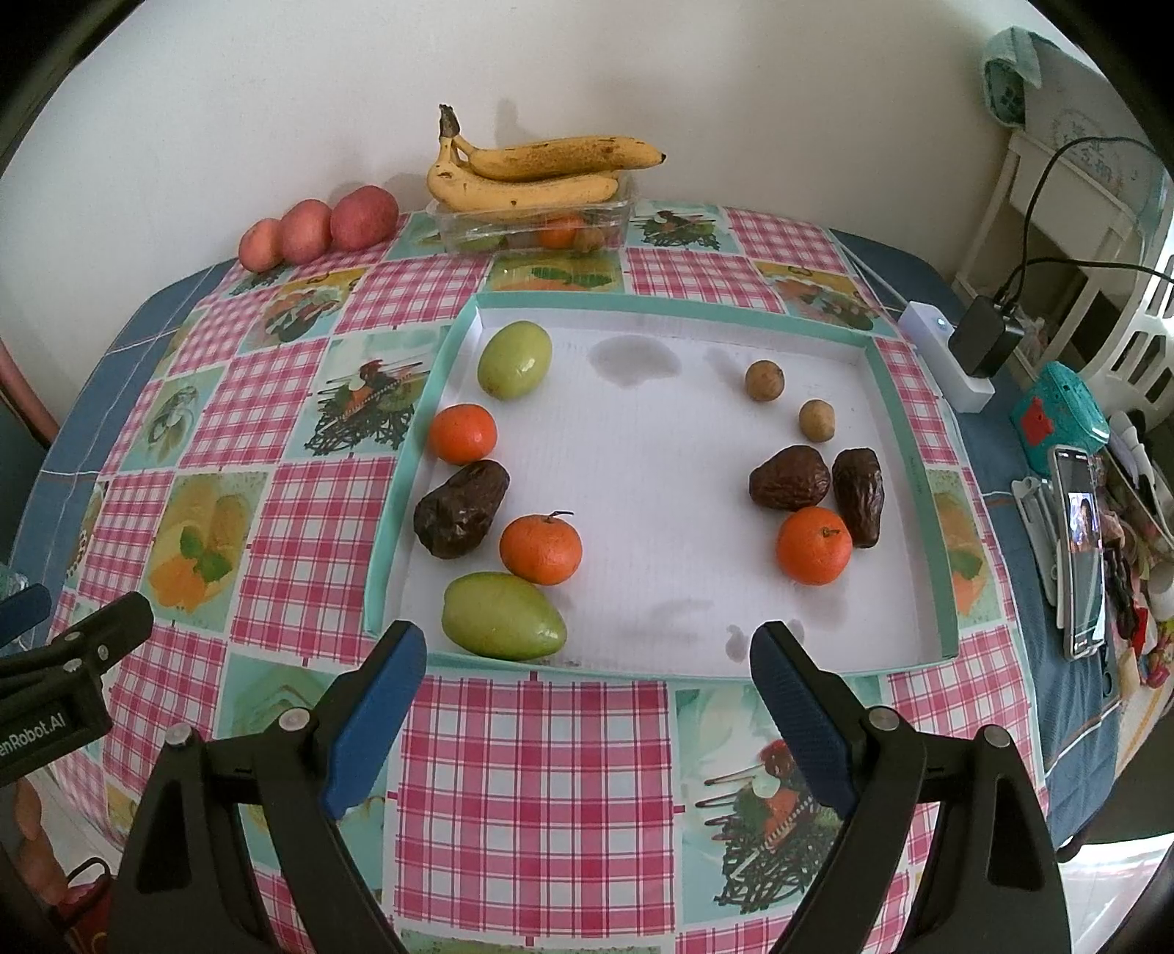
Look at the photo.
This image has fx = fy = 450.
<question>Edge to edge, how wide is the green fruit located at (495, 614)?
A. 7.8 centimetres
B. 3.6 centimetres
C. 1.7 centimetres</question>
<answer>B</answer>
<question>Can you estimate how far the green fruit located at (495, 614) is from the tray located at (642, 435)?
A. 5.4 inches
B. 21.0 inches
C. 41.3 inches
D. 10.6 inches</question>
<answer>A</answer>
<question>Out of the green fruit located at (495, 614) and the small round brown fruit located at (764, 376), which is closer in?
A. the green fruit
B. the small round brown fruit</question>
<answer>A</answer>
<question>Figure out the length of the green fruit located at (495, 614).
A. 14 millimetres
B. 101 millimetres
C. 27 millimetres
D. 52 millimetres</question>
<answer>D</answer>
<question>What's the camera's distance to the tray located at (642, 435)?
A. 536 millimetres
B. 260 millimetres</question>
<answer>B</answer>
